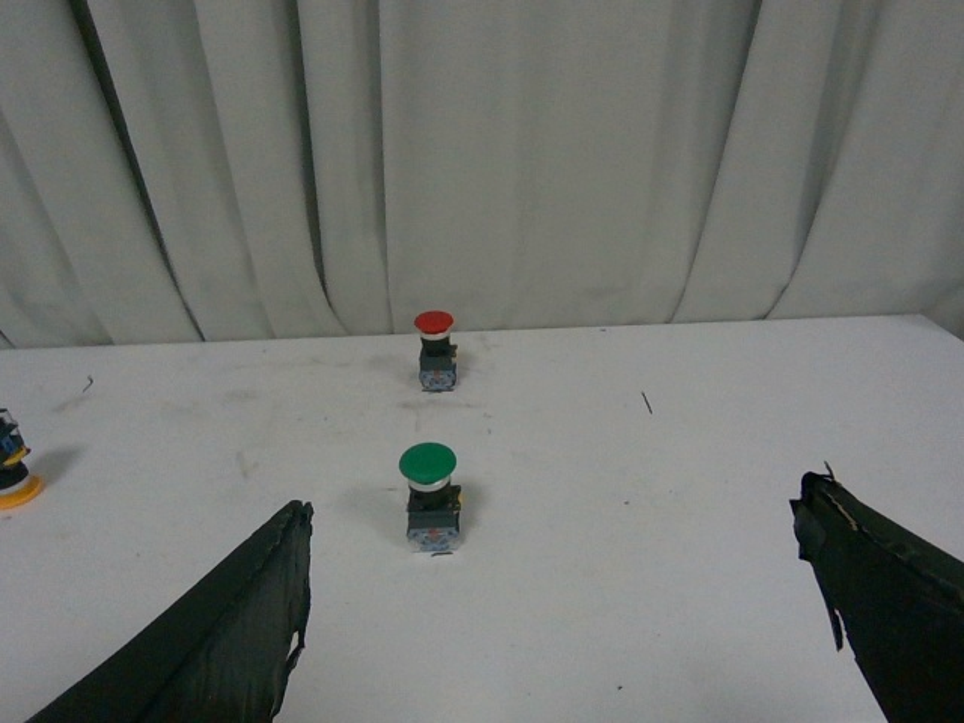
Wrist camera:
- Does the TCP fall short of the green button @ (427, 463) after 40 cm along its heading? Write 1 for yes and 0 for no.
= 0
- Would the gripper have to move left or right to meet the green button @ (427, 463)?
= left
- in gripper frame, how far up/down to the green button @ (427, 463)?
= down 18.6 cm
